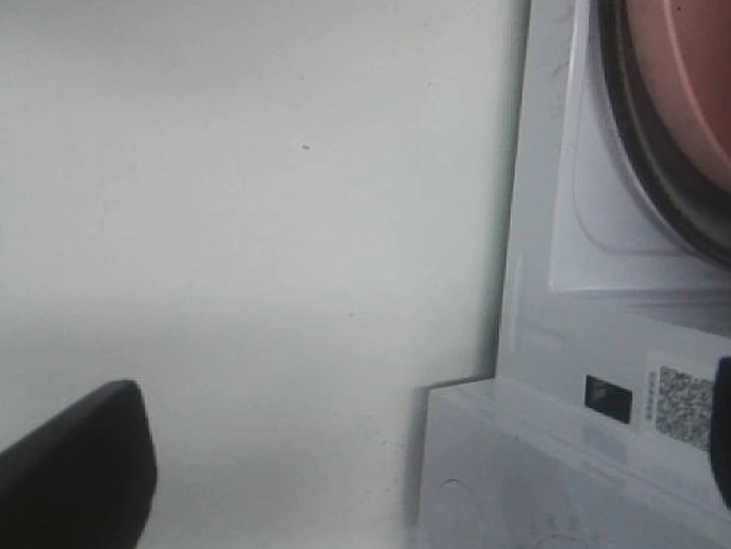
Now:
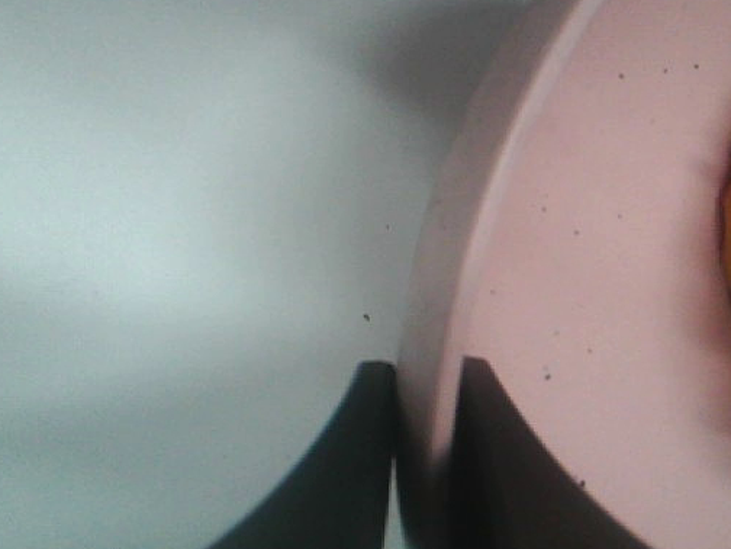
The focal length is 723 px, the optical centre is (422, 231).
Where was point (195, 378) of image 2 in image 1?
[185, 206]
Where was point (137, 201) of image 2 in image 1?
[116, 91]
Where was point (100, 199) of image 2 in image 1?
[92, 93]
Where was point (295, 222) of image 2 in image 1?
[233, 93]
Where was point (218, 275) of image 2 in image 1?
[184, 135]
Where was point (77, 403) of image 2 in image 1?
[109, 226]
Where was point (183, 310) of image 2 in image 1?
[165, 161]
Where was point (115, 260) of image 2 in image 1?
[111, 132]
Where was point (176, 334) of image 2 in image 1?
[164, 177]
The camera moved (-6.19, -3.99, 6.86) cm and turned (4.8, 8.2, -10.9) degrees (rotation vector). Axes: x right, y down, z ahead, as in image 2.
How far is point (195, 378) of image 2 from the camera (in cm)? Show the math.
Same point in image 1: (185, 206)
Lens distortion: small
Without the rotation = (185, 206) rotated by (-4.8, -8.2, 10.9) degrees = (69, 209)
Parallax in y = 209 − 378 = -169 px
Pixels from centre = 209 − 231 = -22 px
Depth = (focal length × move down − pixels from centre × move ahead) / parallax = (723 × (-3.99) − (-22) × 6.86) / (-169) = (-2884.77 − (-150.92)) / (-169) = -2733.85 / (-169) = 16.2 cm
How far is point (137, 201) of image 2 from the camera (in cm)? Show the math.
Same point in image 1: (116, 91)
Lens distortion: small
Without the rotation = (116, 91) rotated by (-4.8, -8.2, 10.9) degrees = (21, 77)
Parallax in y = 77 − 201 = -124 px
Pixels from centre = 77 − 231 = -154 px
Depth = (focal length × move down − pixels from centre × move ahead) / parallax = (723 × (-3.99) − (-154) × 6.86) / (-124) = (-2884.77 − (-1056.44)) / (-124) = -1828.33 / (-124) = 14.7 cm
